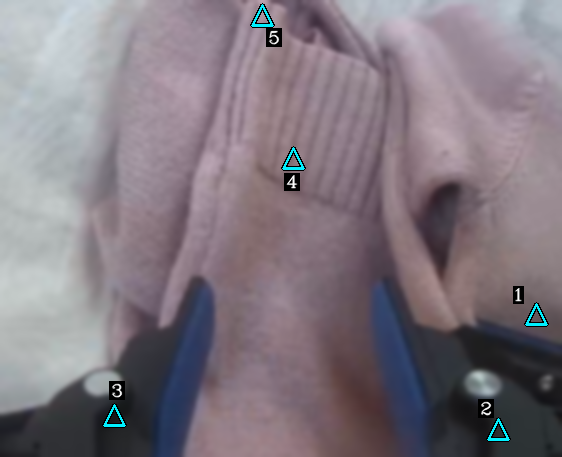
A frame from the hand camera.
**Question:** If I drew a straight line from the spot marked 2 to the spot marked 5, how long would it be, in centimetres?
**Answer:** about 19.5 centimetres

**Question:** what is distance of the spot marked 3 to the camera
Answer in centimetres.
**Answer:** about 7.6 centimetres

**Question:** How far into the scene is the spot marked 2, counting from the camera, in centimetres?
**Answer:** about 6.8 centimetres

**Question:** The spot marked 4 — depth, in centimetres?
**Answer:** about 22.1 centimetres

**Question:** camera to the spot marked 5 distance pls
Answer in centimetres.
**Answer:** about 20.9 centimetres

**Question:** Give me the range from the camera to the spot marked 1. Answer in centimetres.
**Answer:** about 21.4 centimetres

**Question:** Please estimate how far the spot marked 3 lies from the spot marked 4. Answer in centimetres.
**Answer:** about 16.1 centimetres

